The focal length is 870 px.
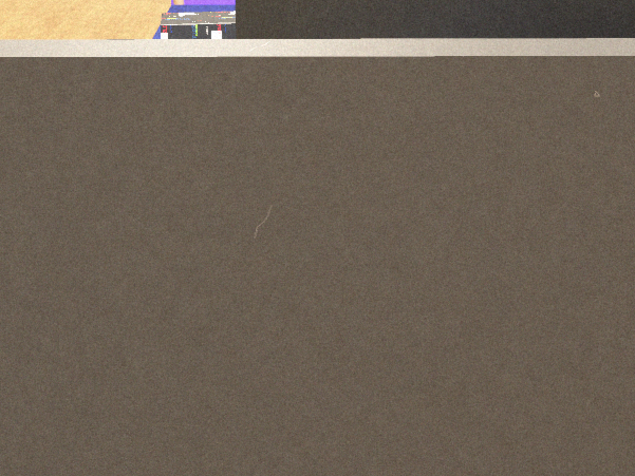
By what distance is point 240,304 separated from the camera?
29.7cm

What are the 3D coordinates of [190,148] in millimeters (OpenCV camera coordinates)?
(-39, -28, 270)

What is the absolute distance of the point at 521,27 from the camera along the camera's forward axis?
730 mm

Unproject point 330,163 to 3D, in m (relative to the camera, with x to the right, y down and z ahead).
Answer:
(0.004, -0.024, 0.273)

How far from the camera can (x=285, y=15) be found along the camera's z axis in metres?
0.793

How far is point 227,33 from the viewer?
0.957 m

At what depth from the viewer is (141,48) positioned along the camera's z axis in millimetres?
265

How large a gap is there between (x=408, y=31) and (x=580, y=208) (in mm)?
510

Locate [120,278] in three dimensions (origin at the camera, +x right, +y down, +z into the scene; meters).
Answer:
(-0.066, 0.014, 0.291)

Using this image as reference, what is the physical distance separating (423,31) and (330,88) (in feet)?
1.711

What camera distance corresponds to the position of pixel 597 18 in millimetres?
707

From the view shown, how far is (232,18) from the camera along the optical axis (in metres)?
0.969

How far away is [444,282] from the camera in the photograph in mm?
294

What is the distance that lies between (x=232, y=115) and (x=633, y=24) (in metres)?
0.533

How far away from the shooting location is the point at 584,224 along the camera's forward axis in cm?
28.5
